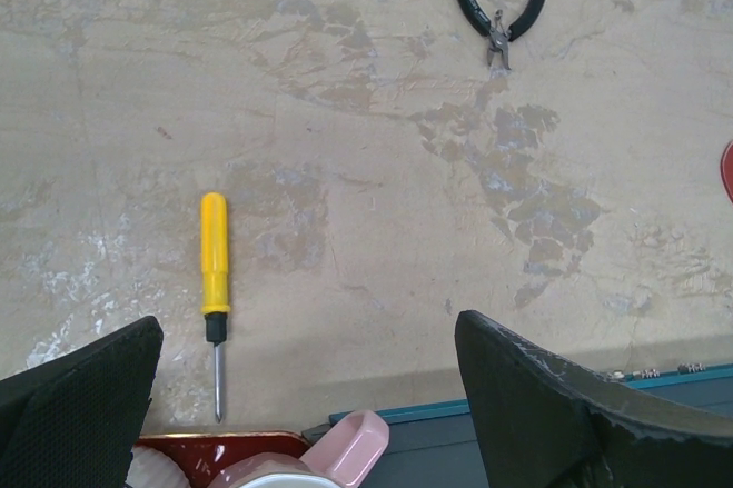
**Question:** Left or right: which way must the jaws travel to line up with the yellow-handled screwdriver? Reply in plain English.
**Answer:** left

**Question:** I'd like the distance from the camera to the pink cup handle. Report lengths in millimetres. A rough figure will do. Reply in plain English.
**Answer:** Roughly 217 mm.

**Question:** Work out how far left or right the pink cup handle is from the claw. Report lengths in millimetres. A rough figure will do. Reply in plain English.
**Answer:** 10 mm to the right.

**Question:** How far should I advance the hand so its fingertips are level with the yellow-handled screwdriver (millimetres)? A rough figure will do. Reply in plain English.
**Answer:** It's 90 mm.

